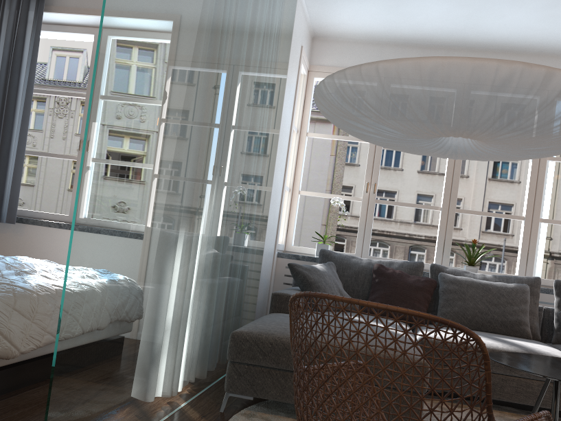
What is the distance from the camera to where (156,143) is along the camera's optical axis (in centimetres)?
225

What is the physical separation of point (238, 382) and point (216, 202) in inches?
35.7

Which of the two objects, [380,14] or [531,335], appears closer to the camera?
[531,335]

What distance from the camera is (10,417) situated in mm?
2438

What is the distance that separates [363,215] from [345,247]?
5736 centimetres

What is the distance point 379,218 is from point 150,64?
6009 cm

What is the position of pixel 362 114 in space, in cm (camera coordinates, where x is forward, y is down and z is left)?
(281, -44, -38)

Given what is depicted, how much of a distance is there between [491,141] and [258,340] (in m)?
1.44

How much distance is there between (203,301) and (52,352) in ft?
2.66

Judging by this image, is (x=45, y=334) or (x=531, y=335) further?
(x=531, y=335)

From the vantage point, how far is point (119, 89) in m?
1.91

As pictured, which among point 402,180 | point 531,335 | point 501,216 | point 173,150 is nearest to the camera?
point 173,150

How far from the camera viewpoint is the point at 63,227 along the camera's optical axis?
4.81m

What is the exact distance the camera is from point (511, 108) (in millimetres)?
2441

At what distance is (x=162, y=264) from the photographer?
96.5 inches

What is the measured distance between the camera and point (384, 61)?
2.49m

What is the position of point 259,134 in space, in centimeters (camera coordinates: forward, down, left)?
(394, -49, 13)

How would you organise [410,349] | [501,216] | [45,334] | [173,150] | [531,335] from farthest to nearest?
[501,216] → [531,335] → [410,349] → [45,334] → [173,150]

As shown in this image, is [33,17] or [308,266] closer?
[308,266]

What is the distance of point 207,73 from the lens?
275cm

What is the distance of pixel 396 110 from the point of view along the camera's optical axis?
8.68 feet

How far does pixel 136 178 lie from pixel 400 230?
59412 millimetres

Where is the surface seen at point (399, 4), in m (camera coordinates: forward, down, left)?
(4.67, -1.56, -0.90)
